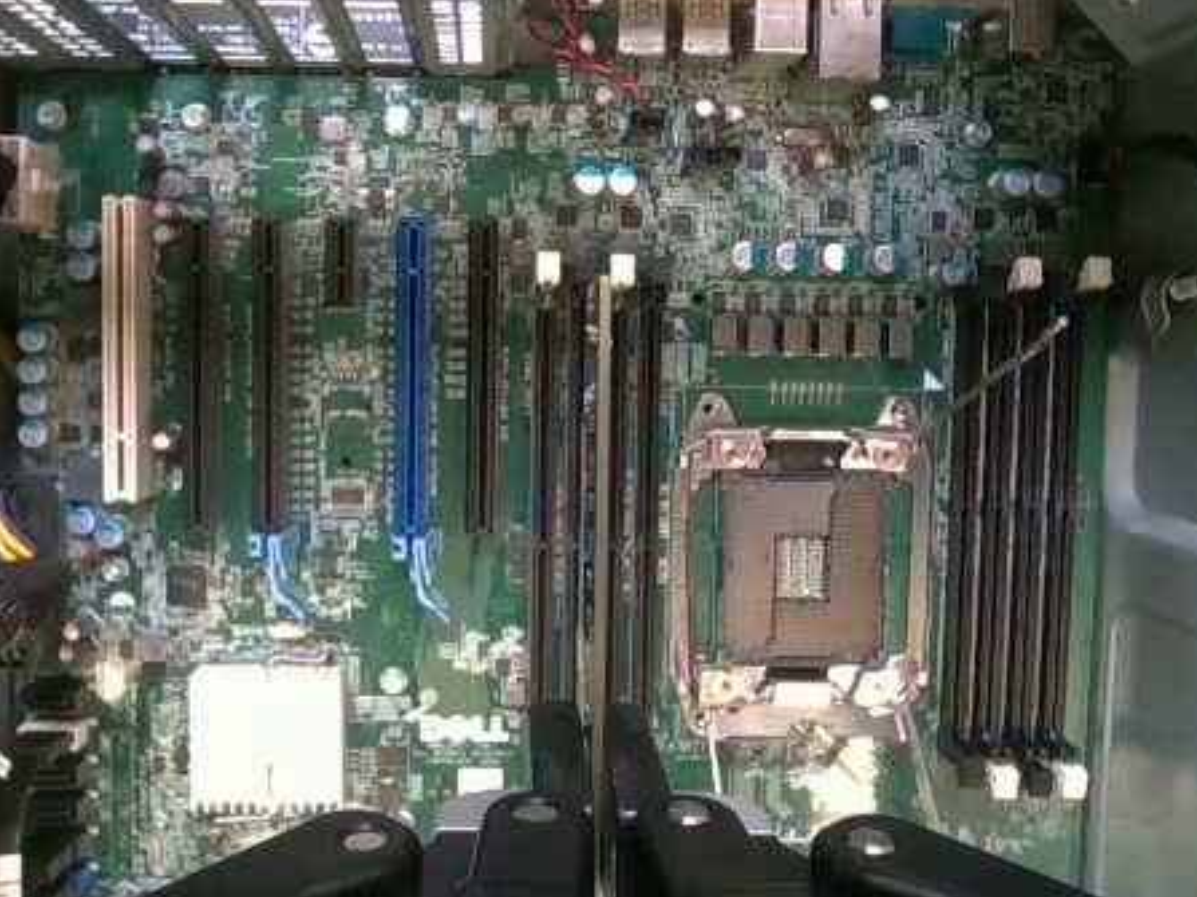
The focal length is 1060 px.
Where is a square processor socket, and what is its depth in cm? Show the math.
Pixel: (796, 539)
Edge pixels: (799, 480), (799, 665)
Size in pixels = 665 - 480 = 185 px
Real size ≈ 5.5 cm
Distance = focal length * real size / size in pixels = 1060 * 5.5 / 185 = 31.5 cm
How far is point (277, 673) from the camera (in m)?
0.311
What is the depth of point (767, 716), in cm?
31.0
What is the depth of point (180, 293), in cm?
30.6
